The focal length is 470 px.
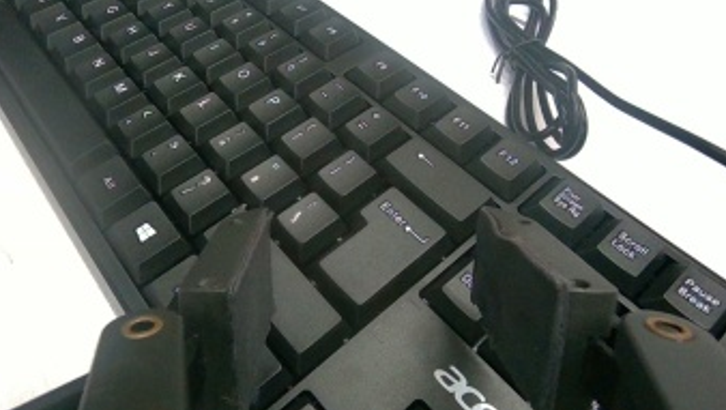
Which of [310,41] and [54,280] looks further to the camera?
[310,41]

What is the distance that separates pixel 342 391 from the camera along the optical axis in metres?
0.110

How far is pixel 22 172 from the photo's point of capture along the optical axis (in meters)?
0.163

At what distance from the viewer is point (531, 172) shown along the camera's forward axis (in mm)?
145

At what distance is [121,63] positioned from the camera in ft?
0.579

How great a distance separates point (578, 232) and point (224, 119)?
0.376 ft

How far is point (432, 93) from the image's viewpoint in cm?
16.3

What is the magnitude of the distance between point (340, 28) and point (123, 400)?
6.35 inches

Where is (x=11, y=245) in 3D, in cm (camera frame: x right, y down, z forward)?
(-11.6, 1.3, 14.6)

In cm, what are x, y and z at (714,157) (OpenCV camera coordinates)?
(8.8, -1.2, 12.3)

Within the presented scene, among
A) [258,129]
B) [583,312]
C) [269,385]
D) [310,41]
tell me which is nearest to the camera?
[583,312]

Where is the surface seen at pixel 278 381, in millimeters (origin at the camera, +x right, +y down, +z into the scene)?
(-20, 42, 109)

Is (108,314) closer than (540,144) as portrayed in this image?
Yes

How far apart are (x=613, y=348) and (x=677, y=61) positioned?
0.201 m

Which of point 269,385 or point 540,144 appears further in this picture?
point 540,144

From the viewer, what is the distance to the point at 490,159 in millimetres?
146

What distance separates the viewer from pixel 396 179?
0.471ft

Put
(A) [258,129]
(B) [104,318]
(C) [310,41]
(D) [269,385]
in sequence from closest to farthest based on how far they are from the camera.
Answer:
(D) [269,385] → (B) [104,318] → (A) [258,129] → (C) [310,41]

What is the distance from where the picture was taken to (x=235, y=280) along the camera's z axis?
0.234 feet

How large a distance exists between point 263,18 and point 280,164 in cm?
7.7

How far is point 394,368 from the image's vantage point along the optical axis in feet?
0.373

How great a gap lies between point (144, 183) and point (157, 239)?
27 millimetres
